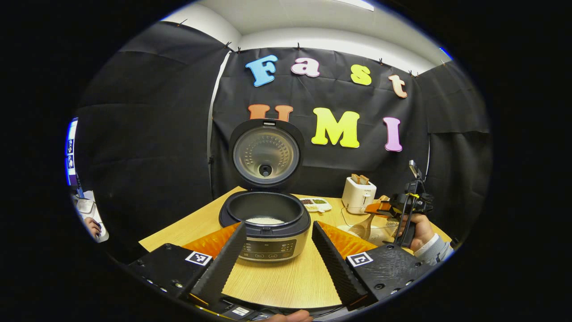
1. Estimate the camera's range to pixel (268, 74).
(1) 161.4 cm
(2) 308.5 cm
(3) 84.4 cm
3
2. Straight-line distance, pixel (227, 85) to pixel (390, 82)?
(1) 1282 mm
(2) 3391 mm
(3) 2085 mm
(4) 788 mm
1
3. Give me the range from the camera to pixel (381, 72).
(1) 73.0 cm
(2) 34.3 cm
1
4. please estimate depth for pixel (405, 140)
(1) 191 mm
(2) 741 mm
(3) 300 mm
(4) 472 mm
2
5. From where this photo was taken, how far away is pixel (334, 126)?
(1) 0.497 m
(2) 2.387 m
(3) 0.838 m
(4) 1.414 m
3
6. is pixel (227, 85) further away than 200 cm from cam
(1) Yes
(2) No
2
